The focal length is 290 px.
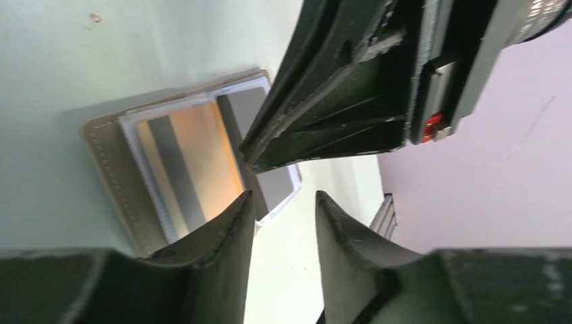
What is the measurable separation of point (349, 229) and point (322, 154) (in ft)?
0.205

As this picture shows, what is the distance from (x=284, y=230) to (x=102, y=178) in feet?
0.509

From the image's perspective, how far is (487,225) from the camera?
59.5 cm

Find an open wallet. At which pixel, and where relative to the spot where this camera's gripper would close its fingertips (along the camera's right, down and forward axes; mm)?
[111,168], offset (-70, -16, -32)

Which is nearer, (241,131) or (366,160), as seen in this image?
(241,131)

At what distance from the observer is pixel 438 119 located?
0.129 metres

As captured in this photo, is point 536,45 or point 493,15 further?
point 536,45

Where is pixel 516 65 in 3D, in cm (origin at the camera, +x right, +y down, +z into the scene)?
(41.3, -17.5, 51.8)

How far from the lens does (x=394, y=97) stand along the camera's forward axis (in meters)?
0.129

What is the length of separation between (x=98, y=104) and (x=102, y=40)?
0.099ft

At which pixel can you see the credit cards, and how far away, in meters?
(189, 162), 0.148 meters

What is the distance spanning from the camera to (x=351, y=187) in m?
0.418

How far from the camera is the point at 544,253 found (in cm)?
3.3

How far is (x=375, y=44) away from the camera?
0.314ft

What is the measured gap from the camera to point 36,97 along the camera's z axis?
0.342 feet

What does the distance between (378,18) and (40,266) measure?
0.310ft

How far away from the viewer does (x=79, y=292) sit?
1.20 inches

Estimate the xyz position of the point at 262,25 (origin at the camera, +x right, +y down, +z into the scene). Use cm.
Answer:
(-2.2, -12.0, 25.3)

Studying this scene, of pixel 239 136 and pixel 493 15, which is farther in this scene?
pixel 239 136
